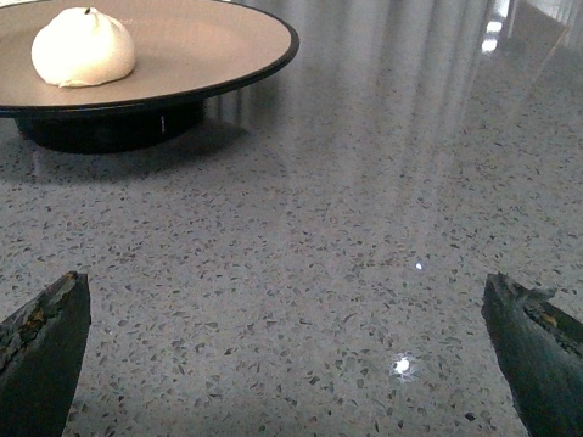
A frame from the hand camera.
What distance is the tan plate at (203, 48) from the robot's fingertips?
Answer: about 25.6 cm
